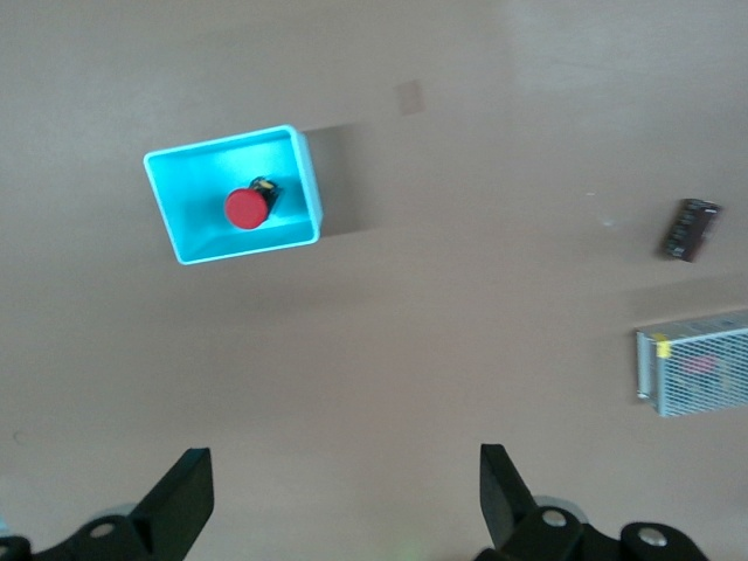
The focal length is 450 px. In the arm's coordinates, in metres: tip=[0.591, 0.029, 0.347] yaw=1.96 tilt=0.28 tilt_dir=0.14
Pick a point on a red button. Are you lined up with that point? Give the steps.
Red button: at (246, 207)
Going straight down, the gripper lands at: (389, 227)
Offset right in the image ≈ -0.127 m
Offset up in the image ≈ 0.040 m
Image right, in the arm's axes = (cos(yaw), sin(yaw)) = (cos(1.96), sin(1.96)) = (-0.379, 0.925)
Image up, in the arm's axes = (-sin(yaw), cos(yaw)) = (-0.925, -0.379)
Move = offset right * image right + offset up * image up = -0.127 * (-0.379, 0.925) + 0.040 * (-0.925, -0.379) = (0.011, -0.133) m
Goal = tip + move = (0.591, 0.029) + (0.011, -0.133) = (0.602, -0.104) m
Length of the move = sqrt(0.011^2 + (-0.133)^2) = 0.133 m
Lined up (within 0.02 m)? 0.133 >= 0.02, so no
